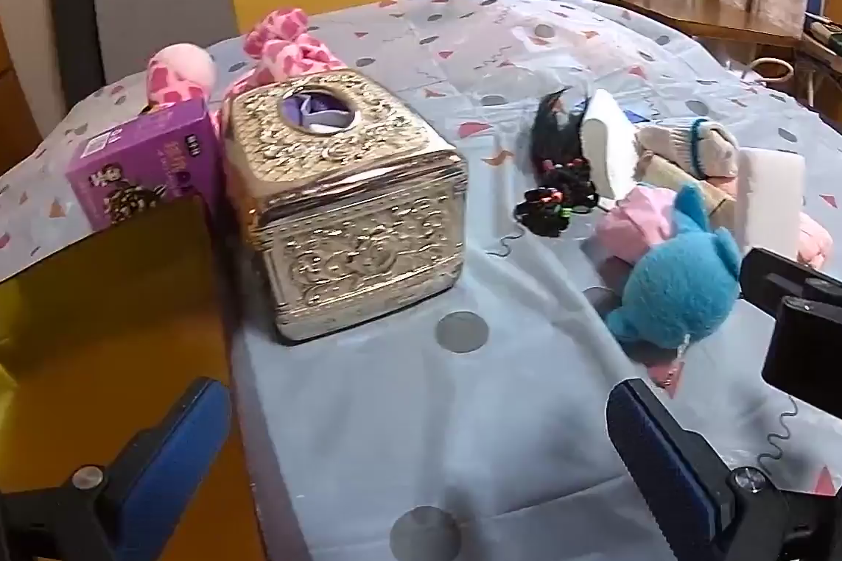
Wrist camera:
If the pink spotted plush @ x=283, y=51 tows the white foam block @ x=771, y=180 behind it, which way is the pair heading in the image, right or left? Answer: left
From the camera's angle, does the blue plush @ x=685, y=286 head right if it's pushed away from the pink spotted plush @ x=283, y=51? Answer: yes
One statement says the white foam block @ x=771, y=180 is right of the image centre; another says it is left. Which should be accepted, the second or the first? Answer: the first
